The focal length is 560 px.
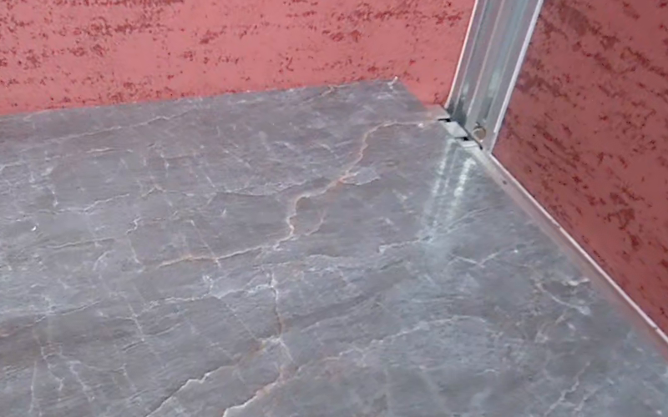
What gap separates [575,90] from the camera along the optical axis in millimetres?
445

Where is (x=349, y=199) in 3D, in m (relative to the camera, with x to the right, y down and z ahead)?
(0.006, -0.004, 0.364)

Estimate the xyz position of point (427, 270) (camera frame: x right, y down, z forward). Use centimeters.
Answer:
(4.7, 3.3, 32.0)

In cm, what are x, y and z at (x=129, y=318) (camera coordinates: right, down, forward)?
(-10.1, 5.0, 25.9)

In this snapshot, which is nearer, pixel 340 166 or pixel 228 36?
pixel 340 166

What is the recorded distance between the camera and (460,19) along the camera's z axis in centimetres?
50.0

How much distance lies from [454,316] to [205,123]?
0.225 metres

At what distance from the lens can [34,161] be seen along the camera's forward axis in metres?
0.352

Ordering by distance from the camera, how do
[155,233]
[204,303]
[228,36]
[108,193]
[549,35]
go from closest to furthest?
[204,303] < [155,233] < [108,193] < [228,36] < [549,35]

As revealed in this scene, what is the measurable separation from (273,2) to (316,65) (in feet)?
0.200

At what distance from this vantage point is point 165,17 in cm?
41.3

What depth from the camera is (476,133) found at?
1.714 ft

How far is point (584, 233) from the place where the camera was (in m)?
0.443

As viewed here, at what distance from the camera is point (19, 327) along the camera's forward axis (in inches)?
9.54

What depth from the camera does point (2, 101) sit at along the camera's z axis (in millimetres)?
399

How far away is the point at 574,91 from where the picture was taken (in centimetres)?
44.7

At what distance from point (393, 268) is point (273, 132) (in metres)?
0.150

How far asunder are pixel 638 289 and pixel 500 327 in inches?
5.88

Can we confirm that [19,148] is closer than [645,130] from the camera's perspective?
Yes

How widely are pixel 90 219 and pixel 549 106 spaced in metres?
0.340

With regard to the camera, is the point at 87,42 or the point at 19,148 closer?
the point at 19,148

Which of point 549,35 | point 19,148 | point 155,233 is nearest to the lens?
point 155,233
